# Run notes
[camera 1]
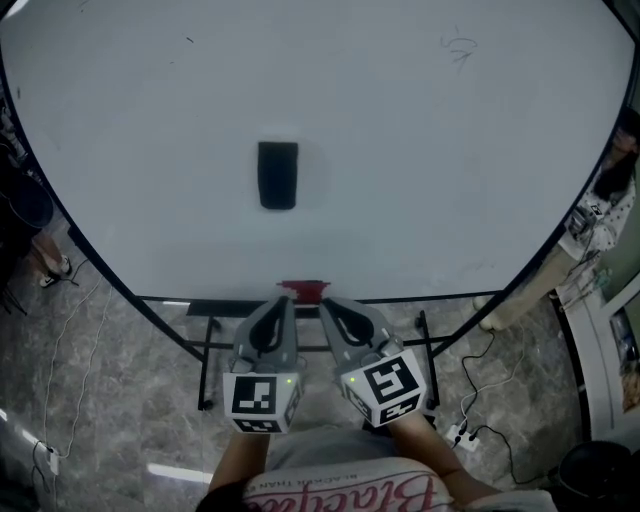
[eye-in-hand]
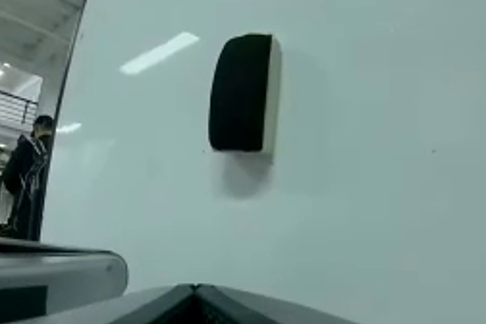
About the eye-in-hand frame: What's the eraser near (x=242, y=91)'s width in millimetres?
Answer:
58 millimeters
